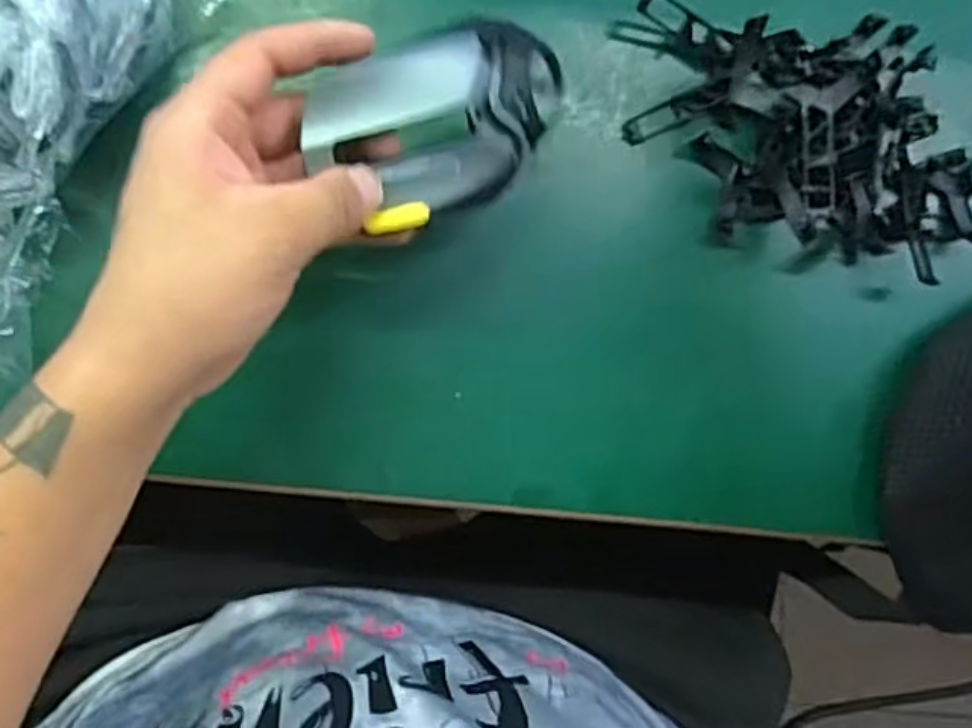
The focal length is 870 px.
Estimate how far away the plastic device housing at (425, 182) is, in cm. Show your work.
Edges: (306, 171), (563, 76)
Physical span ≈ 10.6 cm
Span in pixels = √((563 − 306)² + (171 − 76)²) = 274 px
Distance = focal length × physical span / span in pixels = 870 × 10.6 / 274 = 33.7 cm
